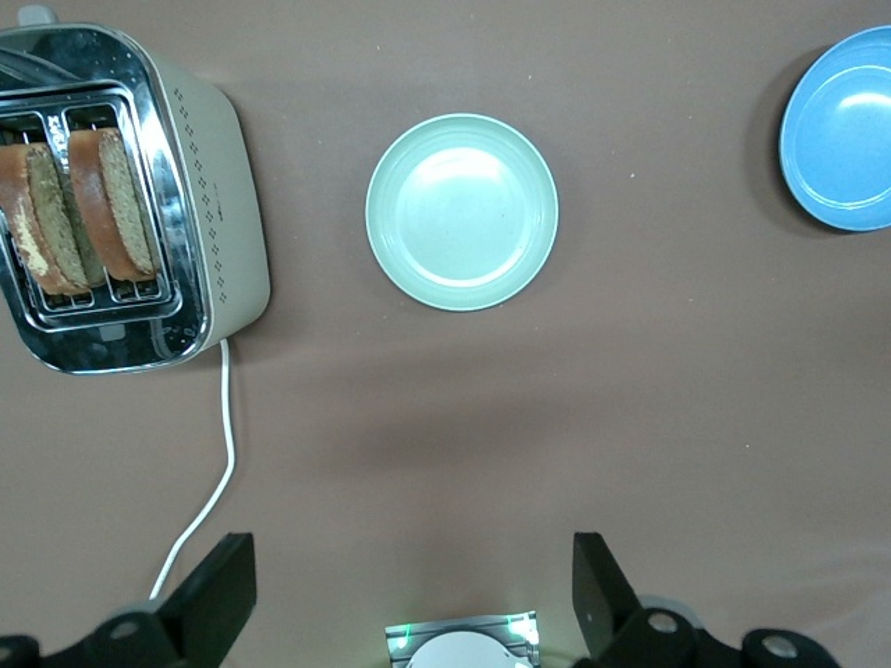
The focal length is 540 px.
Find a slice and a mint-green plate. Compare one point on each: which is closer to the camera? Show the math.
Slice: pixel (106, 198), depth ≈ 35.5 cm
Mint-green plate: pixel (462, 194), depth ≈ 56.7 cm
Compare the depths: 35.5 < 56.7
Answer: slice
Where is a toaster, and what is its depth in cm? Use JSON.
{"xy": [73, 77], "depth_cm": 37.2}
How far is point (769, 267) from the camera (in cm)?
60.2
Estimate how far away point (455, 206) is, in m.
0.570
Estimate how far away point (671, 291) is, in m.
0.605
